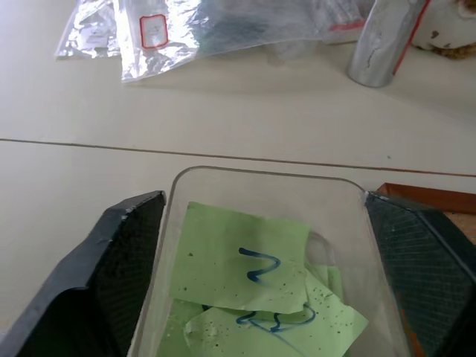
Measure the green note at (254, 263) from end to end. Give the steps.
Actual size: about 6.7 cm
Edge pixels: (178, 249), (305, 273)
Size in pixels = sqrt((305 - 178)^2 + (273 - 249)^2) = 129 px
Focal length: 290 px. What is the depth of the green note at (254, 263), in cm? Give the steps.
Depth = focal length * actual size / size in pixels = 290 * 6.7 / 129 = 15.1 cm
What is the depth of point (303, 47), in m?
0.323
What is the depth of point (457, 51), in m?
0.329
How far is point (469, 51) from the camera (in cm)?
32.3
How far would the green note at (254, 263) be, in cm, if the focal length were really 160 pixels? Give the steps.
Depth = focal length * actual size / size in pixels = 160 * 6.7 / 129 = 8.3 cm
